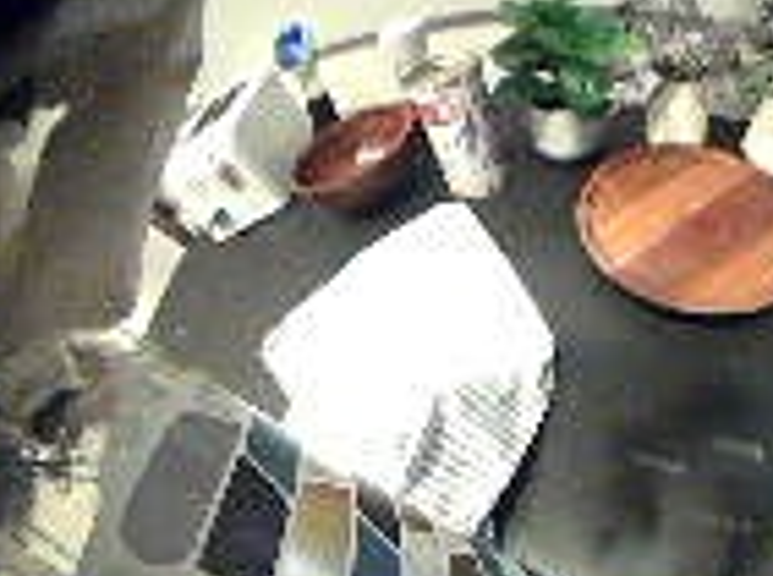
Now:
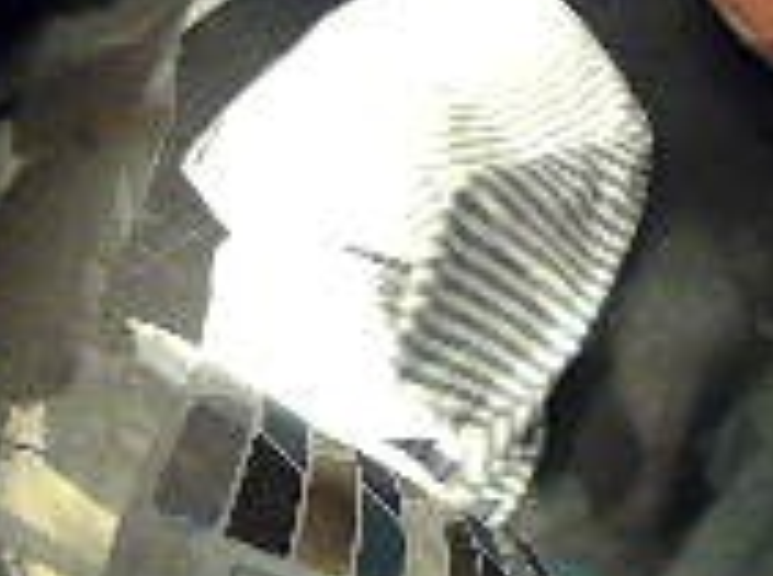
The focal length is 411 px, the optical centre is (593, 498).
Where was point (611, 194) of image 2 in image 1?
[529, 387]
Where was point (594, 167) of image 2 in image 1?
[518, 371]
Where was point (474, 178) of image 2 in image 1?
[442, 387]
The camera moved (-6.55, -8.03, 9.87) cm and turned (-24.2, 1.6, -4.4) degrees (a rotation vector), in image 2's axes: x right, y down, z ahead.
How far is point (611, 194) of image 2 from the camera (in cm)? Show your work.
Match in image 1: (529, 387)
Lens distortion: too large to triangulate
Depth: about 19.4 cm
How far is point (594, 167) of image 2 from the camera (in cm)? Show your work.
Match in image 1: (518, 371)
Lens distortion: too large to triangulate
Depth: about 18.7 cm
